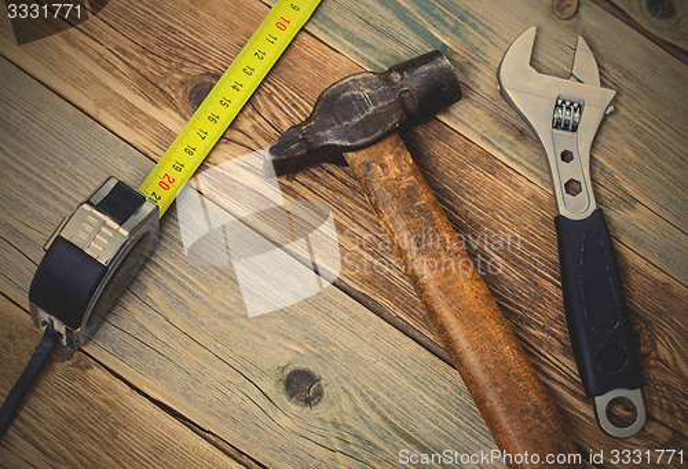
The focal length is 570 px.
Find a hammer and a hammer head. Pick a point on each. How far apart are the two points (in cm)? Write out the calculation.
Hammer: pixel (435, 262), depth ≈ 27.1 cm
Hammer head: pixel (368, 110), depth ≈ 28.0 cm
Gap in the image plane ≈ 8.1 cm
Depth gap = 28.0 - 27.1 = 0.9 cm
Distance = √(gap in the image plane² + depth gap²) = √(8.1² + 0.9²) = 8.1 cm
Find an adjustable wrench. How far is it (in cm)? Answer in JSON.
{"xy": [579, 222], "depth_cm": 29.8}
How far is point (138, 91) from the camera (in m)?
0.314
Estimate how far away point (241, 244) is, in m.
0.311
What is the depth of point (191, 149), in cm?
30.5
